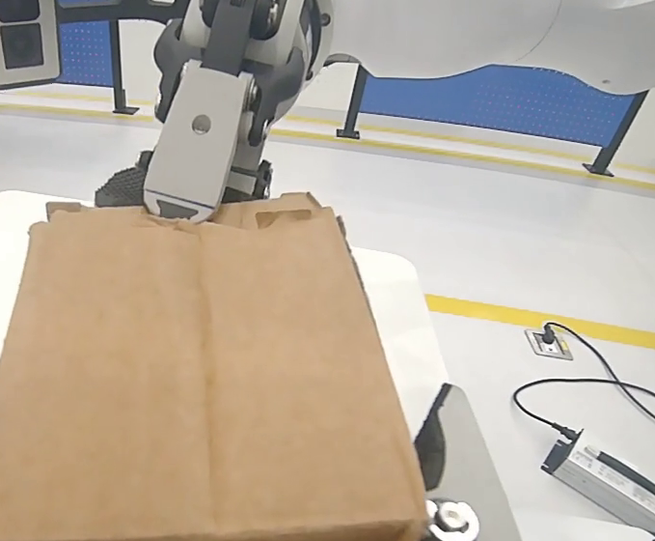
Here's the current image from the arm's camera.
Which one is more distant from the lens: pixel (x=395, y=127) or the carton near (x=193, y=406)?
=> pixel (x=395, y=127)
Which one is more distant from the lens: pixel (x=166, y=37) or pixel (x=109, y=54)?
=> pixel (x=109, y=54)
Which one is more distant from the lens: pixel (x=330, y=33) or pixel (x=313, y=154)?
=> pixel (x=313, y=154)
